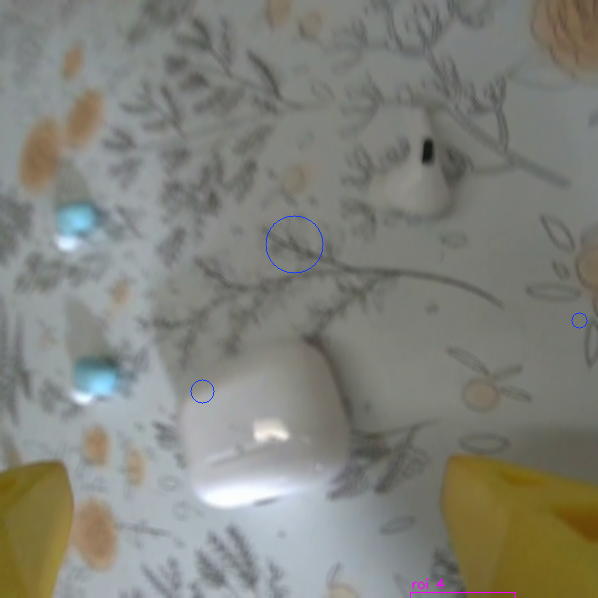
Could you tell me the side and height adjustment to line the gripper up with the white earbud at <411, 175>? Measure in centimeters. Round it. 4cm to the right / 5cm up
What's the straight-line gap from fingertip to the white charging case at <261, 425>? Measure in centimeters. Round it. about 5cm
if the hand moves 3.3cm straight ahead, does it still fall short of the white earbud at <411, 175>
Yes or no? yes
